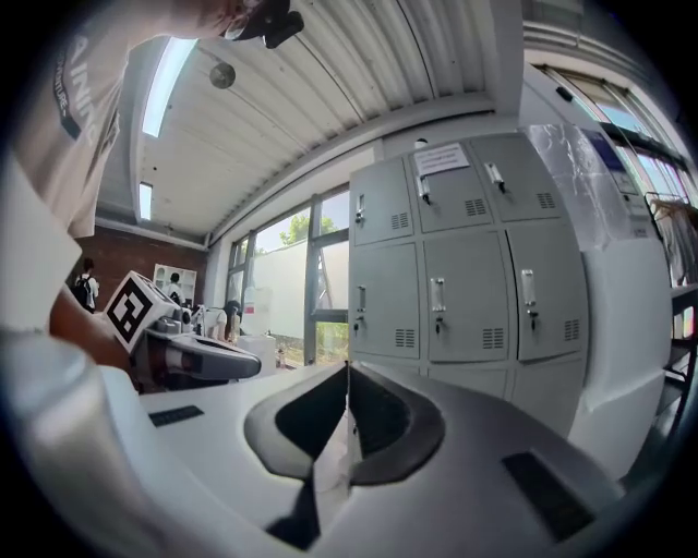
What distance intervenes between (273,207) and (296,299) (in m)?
1.410

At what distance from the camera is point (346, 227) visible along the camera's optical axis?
1736 mm

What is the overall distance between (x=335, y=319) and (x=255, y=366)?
1.435 meters

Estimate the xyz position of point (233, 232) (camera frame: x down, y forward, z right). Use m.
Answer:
(-0.919, 2.796, -2.279)

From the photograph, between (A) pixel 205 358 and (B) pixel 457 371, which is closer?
(A) pixel 205 358

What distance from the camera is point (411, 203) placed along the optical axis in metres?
0.612

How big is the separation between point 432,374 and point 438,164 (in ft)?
2.710

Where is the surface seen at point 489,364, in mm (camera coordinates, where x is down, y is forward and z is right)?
(268, 392, 437)

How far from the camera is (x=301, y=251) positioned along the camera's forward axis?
79.95 inches

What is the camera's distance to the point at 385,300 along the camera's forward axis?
61.0 cm

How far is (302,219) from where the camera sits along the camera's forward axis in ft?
6.983

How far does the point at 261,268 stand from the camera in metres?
2.480

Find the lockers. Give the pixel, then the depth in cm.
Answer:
[457, 283], 48.8 cm

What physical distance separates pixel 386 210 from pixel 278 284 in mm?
1933

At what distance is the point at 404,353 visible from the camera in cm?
54.1

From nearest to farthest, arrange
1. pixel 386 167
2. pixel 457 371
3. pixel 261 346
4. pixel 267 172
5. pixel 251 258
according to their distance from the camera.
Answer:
pixel 457 371
pixel 386 167
pixel 261 346
pixel 267 172
pixel 251 258

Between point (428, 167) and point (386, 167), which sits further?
point (386, 167)

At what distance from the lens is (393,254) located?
62.2cm
